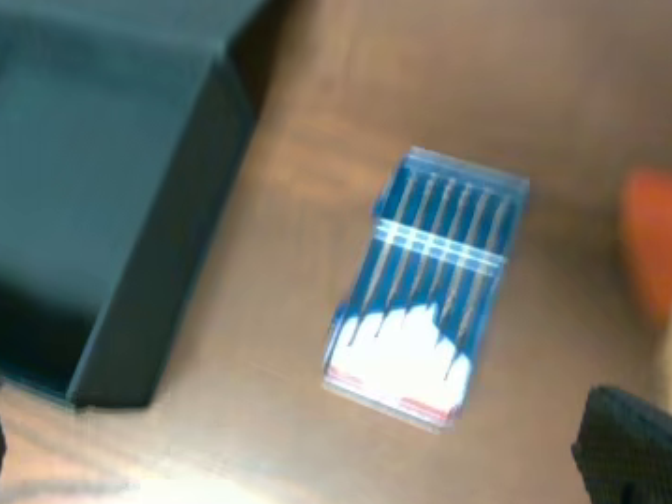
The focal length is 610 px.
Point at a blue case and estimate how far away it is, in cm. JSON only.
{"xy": [409, 323], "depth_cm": 32.2}
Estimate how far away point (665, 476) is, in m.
0.074
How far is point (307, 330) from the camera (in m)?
0.330
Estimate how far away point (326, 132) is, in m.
0.366
